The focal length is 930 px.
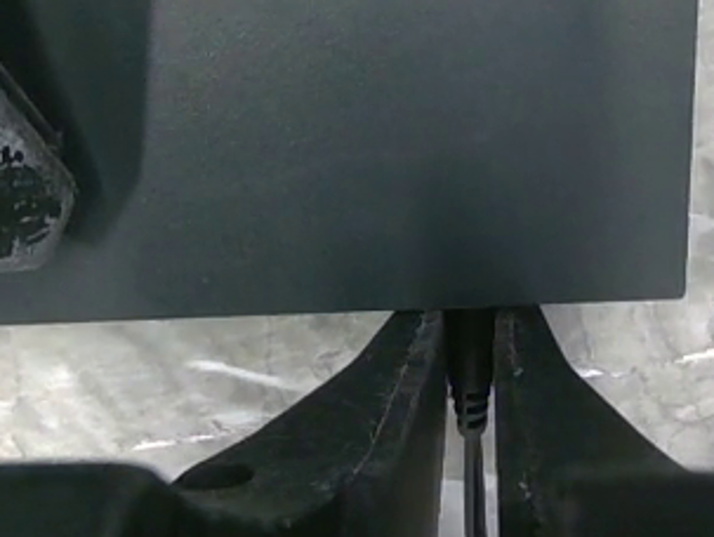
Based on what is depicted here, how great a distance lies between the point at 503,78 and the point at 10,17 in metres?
0.06

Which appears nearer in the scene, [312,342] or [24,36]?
[24,36]

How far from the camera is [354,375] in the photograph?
0.346 ft

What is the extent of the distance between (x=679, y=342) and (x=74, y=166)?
99mm

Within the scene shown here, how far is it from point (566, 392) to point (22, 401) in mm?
103

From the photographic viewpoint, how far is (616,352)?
155 millimetres

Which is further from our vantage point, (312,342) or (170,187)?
(312,342)

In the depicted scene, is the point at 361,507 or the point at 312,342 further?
the point at 312,342

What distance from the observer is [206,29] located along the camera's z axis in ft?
0.39

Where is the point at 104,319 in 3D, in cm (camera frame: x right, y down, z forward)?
(-3.4, 0.7, 13.4)

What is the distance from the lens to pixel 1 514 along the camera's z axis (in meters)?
0.04

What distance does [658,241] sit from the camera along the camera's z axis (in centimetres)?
12.0

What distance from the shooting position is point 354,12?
11.5cm

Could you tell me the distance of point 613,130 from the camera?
0.381ft

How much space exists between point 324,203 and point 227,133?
1.5cm

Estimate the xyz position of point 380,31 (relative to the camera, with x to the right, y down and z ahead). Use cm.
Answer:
(0.3, -3.0, 11.6)

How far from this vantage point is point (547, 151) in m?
0.12
